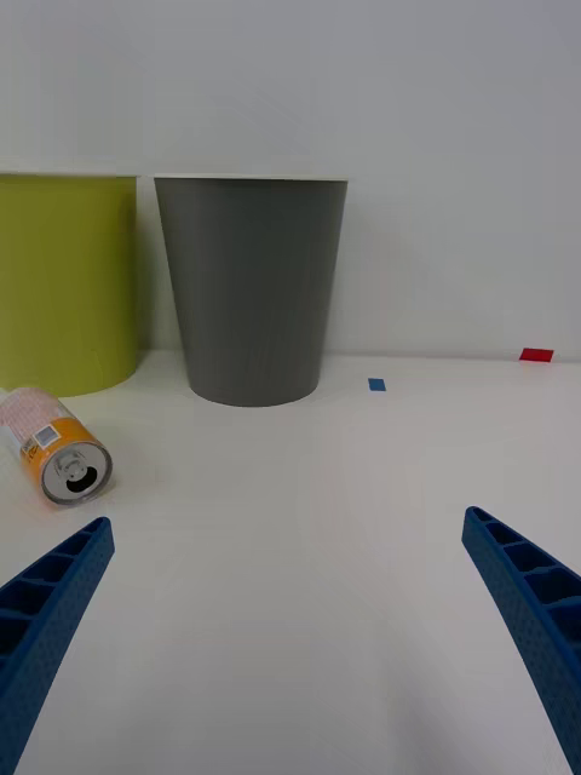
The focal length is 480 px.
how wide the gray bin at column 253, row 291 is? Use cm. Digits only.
16.8
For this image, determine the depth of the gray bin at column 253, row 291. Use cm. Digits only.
45.3
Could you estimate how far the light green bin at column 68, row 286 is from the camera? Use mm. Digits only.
474
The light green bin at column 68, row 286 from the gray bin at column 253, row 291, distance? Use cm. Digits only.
18.9
